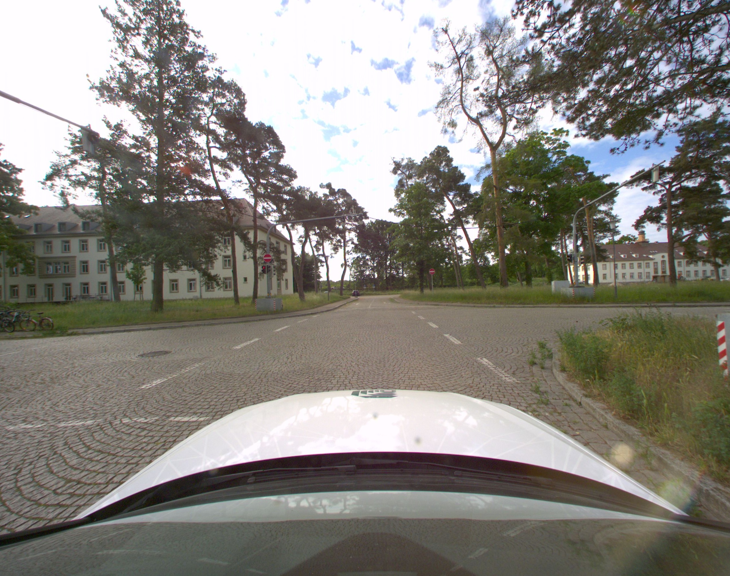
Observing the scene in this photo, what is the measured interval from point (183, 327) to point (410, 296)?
86.6 feet

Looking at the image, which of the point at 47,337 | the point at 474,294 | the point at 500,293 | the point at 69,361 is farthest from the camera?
the point at 474,294

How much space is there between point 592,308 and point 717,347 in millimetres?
16124

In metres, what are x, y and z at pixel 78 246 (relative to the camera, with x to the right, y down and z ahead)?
(-47.44, -6.34, 44.38)

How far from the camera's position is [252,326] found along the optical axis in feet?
42.2

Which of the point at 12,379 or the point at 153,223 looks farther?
the point at 153,223

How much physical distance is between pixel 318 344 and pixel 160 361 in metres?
3.76

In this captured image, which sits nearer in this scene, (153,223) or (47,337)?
(47,337)

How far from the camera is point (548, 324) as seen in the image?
9.94 metres

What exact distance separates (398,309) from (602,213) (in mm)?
47075

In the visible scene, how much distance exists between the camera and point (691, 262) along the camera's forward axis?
2500cm

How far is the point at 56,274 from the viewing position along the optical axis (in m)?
44.4

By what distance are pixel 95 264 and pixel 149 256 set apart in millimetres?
45193

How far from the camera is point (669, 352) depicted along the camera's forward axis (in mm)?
3763

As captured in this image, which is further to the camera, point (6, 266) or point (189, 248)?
point (6, 266)

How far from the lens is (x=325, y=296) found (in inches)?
1326

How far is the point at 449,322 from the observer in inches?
450

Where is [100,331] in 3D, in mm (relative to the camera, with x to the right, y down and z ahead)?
(-12704, 2083, 12848)

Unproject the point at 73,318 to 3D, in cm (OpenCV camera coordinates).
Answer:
(-1841, 198, 1696)

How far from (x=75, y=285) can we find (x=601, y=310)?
67.2m

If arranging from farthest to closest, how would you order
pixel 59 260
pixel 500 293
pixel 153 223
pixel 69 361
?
pixel 59 260 > pixel 500 293 > pixel 153 223 > pixel 69 361

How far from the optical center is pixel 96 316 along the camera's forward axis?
16136mm

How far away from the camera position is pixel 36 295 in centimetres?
4447
